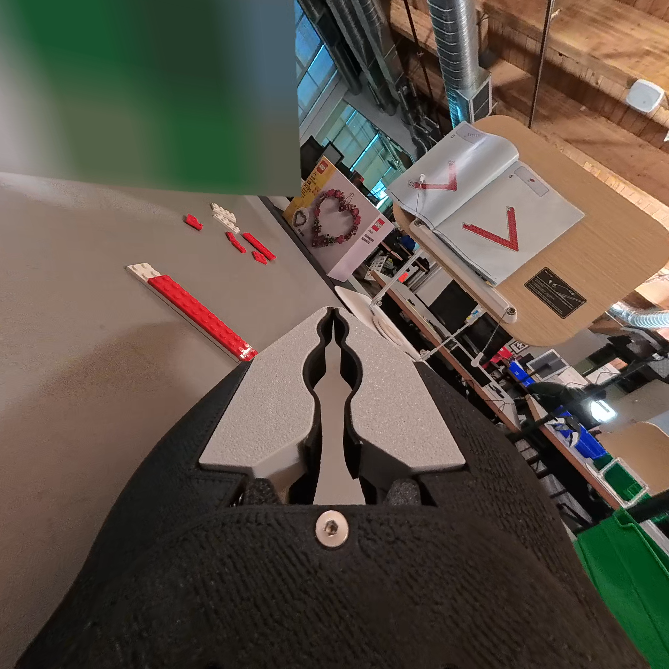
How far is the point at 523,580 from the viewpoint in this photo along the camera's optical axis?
1.73 inches

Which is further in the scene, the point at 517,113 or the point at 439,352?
the point at 517,113

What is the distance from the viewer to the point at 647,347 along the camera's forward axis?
3.916 feet

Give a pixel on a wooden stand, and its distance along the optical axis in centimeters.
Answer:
(597, 275), 38.9 centimeters

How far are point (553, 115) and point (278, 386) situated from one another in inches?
210.58

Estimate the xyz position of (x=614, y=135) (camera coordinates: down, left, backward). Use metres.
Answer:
(-2.360, -3.323, -3.327)

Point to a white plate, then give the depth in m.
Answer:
[143,269], 0.197 m

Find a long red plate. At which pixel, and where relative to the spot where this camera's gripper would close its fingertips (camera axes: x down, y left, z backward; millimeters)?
[202, 318], offset (2, 91, -43)

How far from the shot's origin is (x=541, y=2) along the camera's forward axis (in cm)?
265.6

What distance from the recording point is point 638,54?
92.15 inches

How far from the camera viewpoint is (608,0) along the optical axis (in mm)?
2429

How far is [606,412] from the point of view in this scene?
10.130 feet

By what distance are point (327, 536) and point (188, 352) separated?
0.157 m

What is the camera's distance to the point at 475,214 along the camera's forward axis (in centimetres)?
42.3

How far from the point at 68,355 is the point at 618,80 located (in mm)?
4208

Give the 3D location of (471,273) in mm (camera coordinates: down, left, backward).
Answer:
(-89, -202, -412)

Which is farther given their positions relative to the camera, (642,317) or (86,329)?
(642,317)

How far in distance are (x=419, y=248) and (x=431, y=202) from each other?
0.071 meters

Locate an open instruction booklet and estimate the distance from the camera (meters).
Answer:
[485, 217], 0.419 meters

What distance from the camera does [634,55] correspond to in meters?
2.352

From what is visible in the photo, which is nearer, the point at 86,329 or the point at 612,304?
the point at 86,329
